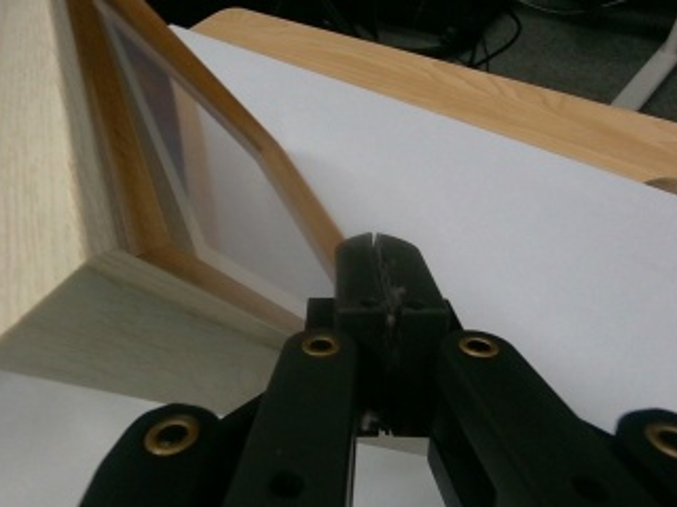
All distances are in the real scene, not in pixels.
> distance from the spot at pixel (x=345, y=364) to the spot at pixel (x=580, y=180)?
about 29.4 centimetres
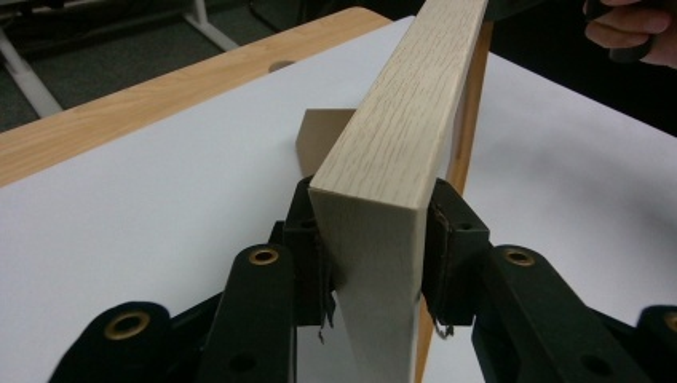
> distance from the spot at pixel (x=122, y=206) to the spot at pixel (x=486, y=278)?
about 29.2 centimetres
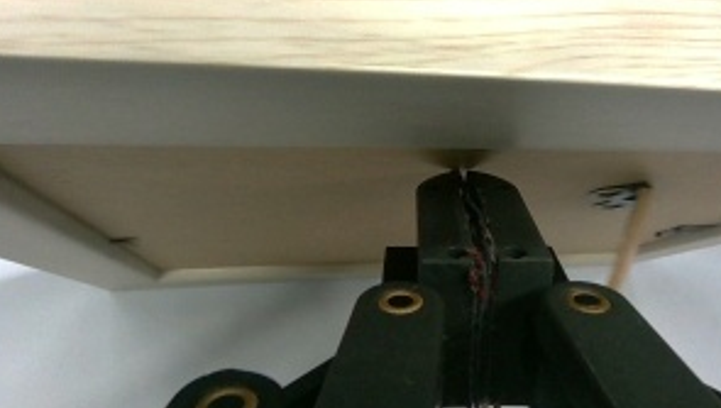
> distance from the spot at pixel (x=167, y=328) to the spot at pixel (x=377, y=389)?
about 18.9 centimetres
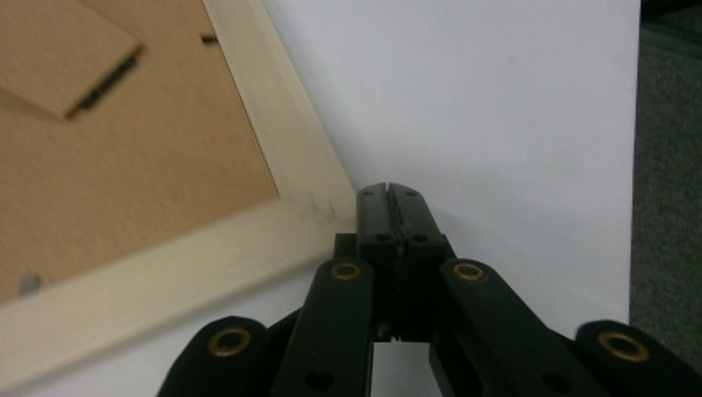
> distance from the spot at pixel (x=681, y=71) to the spot at pixel (x=336, y=222)?
about 125.3 centimetres
